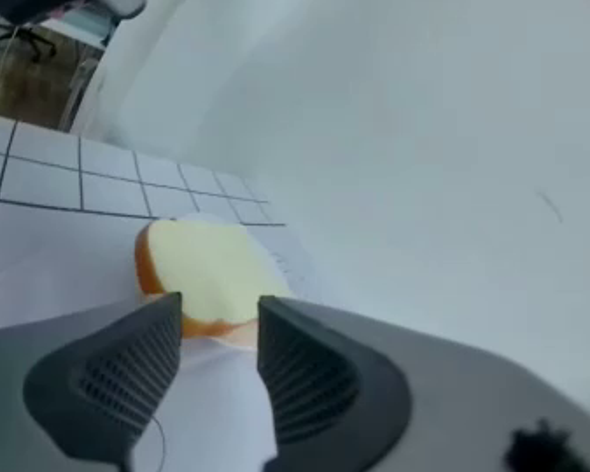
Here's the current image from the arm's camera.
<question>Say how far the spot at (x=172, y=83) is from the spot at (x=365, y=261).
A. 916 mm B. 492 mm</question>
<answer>B.</answer>
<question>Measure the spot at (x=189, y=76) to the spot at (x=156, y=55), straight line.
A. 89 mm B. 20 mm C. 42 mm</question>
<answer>A.</answer>
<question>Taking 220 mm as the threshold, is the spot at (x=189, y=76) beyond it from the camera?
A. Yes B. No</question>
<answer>A.</answer>
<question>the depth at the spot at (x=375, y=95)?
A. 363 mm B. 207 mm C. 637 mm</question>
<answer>A.</answer>
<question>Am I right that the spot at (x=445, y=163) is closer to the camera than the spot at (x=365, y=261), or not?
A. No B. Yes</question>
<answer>B.</answer>
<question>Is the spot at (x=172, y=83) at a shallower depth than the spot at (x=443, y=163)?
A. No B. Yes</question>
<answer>A.</answer>
